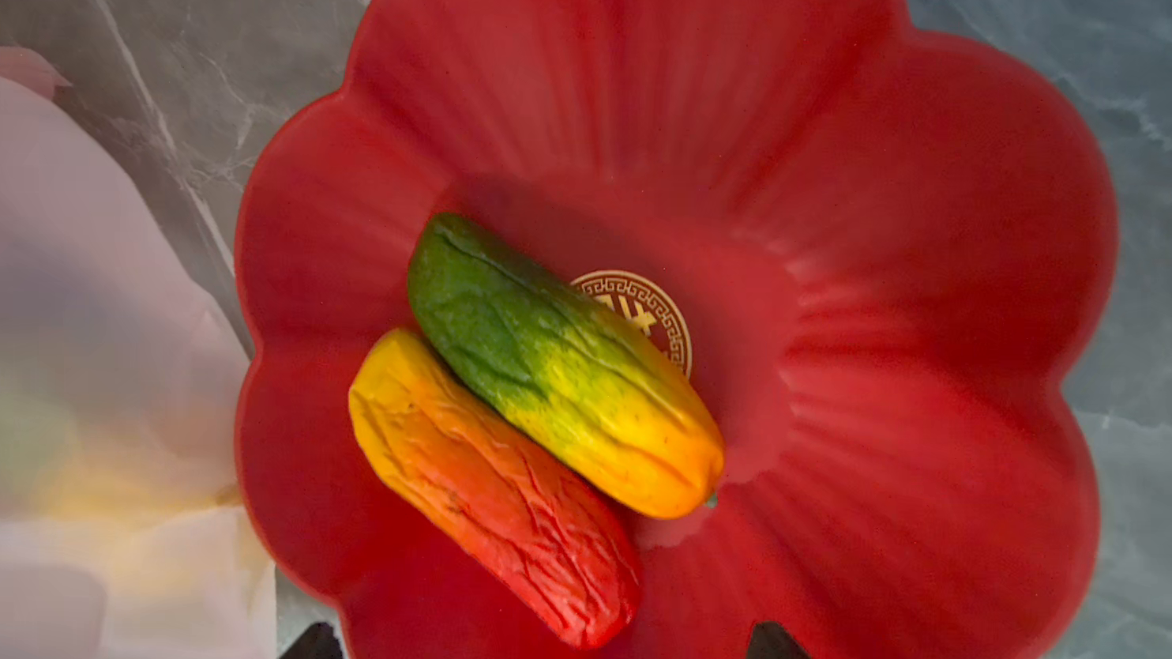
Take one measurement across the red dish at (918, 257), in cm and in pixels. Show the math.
Real span ≈ 23.8 cm
Edge pixels: (257, 359), (1077, 359)
Span in the image = 1077 - 257 = 820 px
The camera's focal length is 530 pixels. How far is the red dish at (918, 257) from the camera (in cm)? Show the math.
Distance from the camera = focal length · real span / span in the image = 530 · 23.8 / 820 = 15.4 cm
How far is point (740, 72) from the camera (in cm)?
15.6
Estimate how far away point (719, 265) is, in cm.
18.8
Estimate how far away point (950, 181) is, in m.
0.14
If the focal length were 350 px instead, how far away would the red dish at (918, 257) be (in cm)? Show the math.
Distance from the camera = focal length · real span / span in the image = 350 · 23.8 / 820 = 10.2 cm
